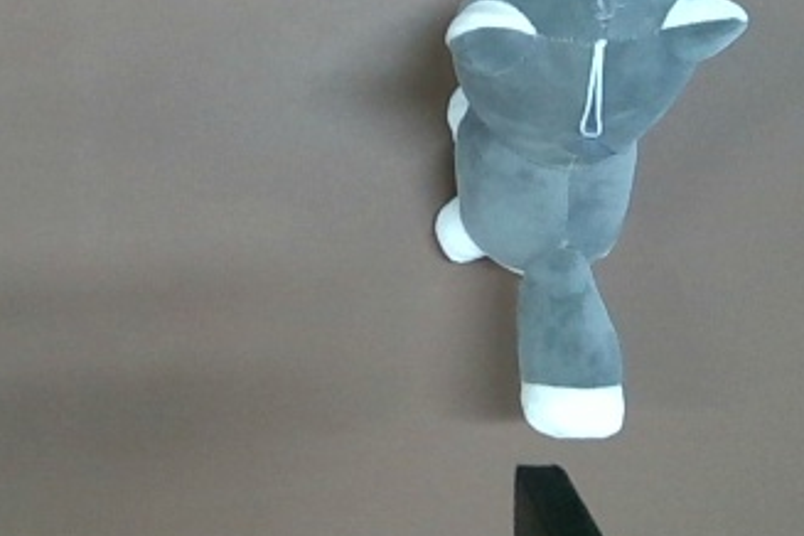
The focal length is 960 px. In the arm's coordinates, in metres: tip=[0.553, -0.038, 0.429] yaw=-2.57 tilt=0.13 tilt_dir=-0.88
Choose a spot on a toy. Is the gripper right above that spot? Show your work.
Toy: pixel (579, 38)
Where the gripper would land: (287, 241)
Error right in the picture: about 0.140 m
Error up in the picture: about 0.106 m
Picture right, in the arm's axes = (cos(yaw), sin(yaw)) = (cos(-2.57), sin(-2.57)) = (-0.841, -0.541)
Picture up, in the arm's axes = (-sin(yaw), cos(yaw)) = (0.541, -0.841)
Move = error right * picture right + error up * picture up = 0.140 * (-0.841, -0.541) + 0.106 * (0.541, -0.841) = (-0.060, -0.165) m
Target = tip + move = (0.553, -0.038) + (-0.060, -0.165) = (0.493, -0.203) m
Length of the move = sqrt((-0.060)^2 + (-0.165)^2) = 0.176 m
Lined up (within 0.02 m)? 0.176 >= 0.02, so no
